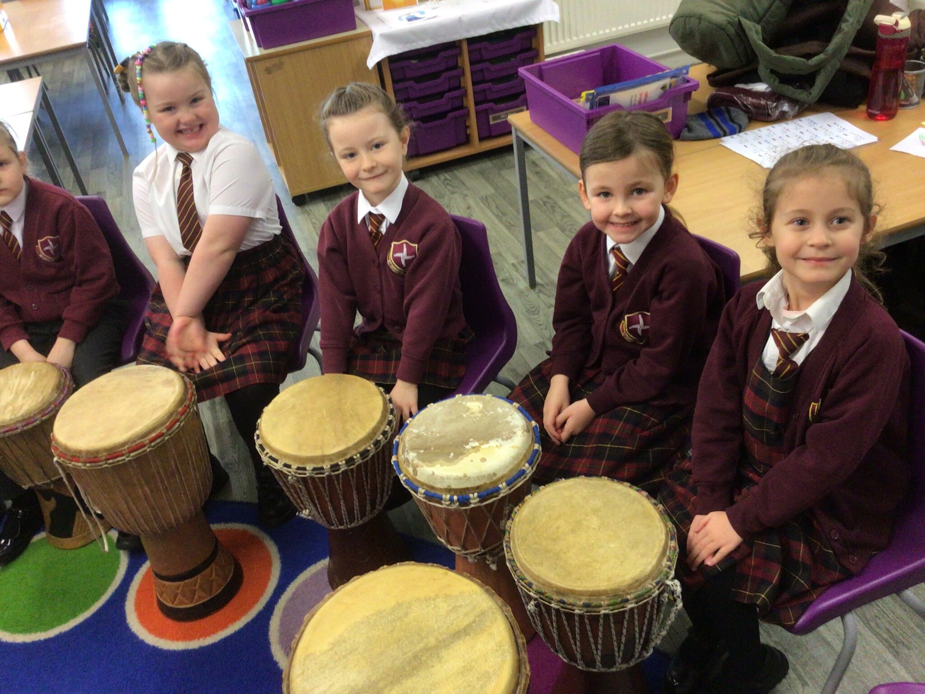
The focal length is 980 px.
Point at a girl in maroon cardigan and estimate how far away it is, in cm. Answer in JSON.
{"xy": [623, 317], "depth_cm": 173.0}
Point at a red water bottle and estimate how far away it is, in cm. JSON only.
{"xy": [888, 66], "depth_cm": 207.7}
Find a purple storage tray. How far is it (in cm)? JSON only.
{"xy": [594, 74], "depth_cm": 237.6}
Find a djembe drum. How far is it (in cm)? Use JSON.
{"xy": [150, 480], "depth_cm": 177.2}
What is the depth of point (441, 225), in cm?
180.9
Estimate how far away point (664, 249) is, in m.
1.652
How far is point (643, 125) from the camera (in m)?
1.626
